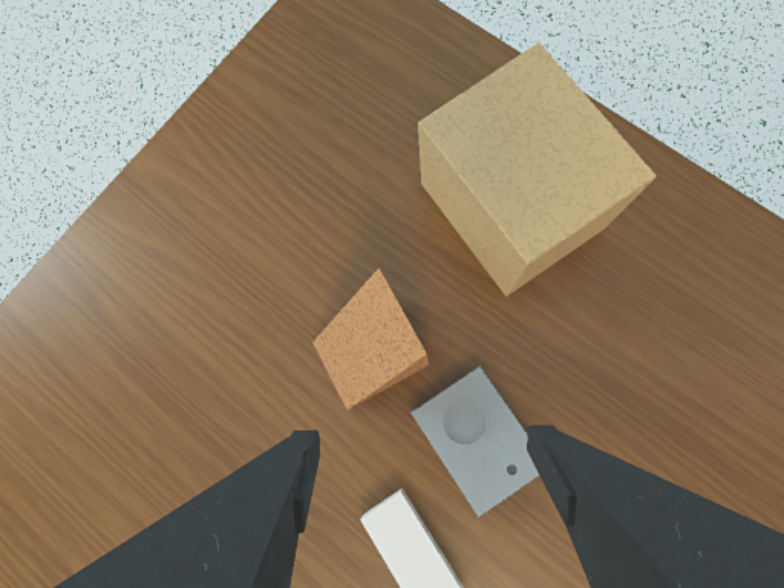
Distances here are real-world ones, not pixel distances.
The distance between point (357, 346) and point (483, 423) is 8.1 cm.
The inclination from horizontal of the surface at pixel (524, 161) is 0°.
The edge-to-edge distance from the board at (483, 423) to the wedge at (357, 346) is 1.7 cm.
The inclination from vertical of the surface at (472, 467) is 90°.
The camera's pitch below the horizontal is 78°.
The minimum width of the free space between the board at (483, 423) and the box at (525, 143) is 4.4 cm.
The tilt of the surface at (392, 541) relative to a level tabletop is 0°.
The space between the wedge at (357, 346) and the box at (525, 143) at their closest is 5.6 cm.
